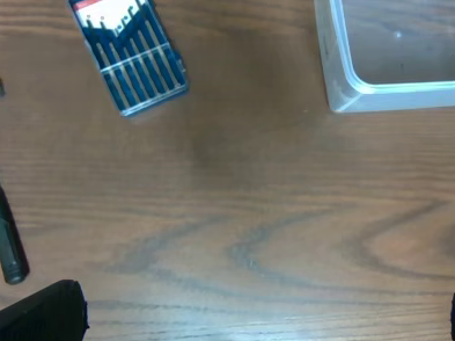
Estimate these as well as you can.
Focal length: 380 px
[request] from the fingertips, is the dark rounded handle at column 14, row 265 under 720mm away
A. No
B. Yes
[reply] B
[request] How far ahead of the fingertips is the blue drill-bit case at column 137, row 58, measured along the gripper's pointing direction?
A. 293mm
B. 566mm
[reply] A
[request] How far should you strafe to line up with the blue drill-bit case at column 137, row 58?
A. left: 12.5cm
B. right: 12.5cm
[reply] A
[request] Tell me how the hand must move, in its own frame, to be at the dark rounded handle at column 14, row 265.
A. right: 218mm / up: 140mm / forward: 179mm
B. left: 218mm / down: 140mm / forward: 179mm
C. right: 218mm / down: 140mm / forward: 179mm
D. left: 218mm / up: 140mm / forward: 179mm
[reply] B
